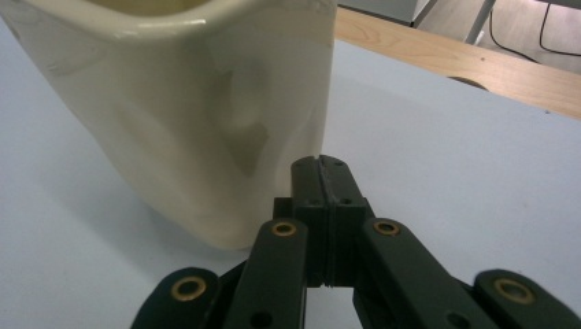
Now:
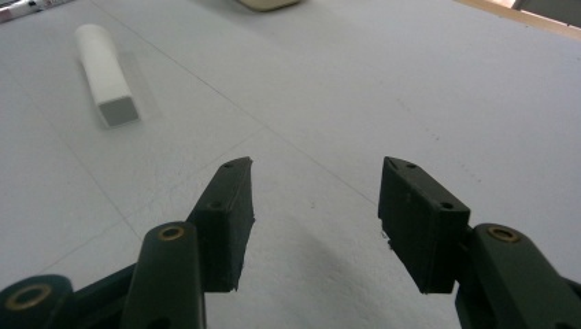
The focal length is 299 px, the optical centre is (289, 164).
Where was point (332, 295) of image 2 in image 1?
out of view
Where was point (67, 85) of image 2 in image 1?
out of view
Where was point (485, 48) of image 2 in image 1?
[553, 210]
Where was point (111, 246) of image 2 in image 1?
out of view
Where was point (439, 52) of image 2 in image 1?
[478, 245]
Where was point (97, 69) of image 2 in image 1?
out of view
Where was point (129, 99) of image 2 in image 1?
out of view
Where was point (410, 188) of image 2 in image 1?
on the gripper
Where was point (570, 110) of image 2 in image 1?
out of view
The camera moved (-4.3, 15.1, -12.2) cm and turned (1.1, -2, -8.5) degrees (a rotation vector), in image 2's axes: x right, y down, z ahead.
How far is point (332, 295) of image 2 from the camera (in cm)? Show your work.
Same point in image 1: out of view, so can't triangulate
Depth ≈ 12.3 cm
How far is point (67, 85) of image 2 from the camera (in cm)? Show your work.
Same point in image 1: out of view, so can't triangulate
Depth ≈ 20.1 cm
